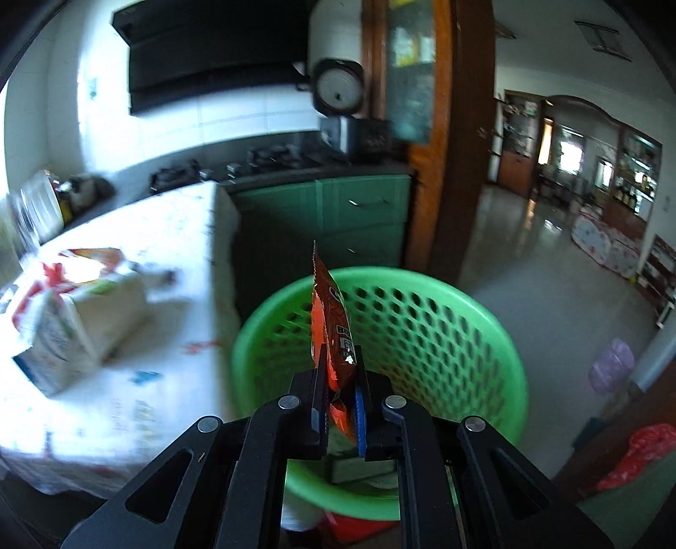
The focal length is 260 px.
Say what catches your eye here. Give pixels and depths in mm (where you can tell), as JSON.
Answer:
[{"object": "orange snack bag", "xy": [332, 333], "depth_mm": 101}, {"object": "green perforated basket", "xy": [422, 333], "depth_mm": 326}, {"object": "red bag", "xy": [637, 455]}, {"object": "milk carton", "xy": [55, 338]}, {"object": "wooden door post", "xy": [464, 148], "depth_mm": 813}]

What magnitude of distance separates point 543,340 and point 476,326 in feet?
4.642

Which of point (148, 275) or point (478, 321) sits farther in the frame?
point (148, 275)

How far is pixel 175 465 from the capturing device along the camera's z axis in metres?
0.047

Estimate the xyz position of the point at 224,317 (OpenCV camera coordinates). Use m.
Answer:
(-0.120, 0.032, 0.259)

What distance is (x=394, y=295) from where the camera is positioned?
321mm

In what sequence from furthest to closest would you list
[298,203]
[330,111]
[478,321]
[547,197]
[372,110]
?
[547,197]
[372,110]
[330,111]
[298,203]
[478,321]

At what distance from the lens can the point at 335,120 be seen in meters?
0.840

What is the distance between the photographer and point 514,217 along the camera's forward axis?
2.745 m

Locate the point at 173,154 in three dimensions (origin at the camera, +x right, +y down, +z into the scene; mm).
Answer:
(-802, -651, 965)

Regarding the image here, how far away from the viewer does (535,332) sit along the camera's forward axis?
120.4 cm

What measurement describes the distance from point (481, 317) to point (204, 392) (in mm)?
275

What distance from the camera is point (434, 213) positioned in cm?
95.5

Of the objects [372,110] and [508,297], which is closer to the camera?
[372,110]

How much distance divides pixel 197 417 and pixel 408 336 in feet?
0.915

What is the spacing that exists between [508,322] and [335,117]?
1.399 meters

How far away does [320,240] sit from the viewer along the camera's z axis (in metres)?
0.979

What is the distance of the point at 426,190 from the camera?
3.120ft
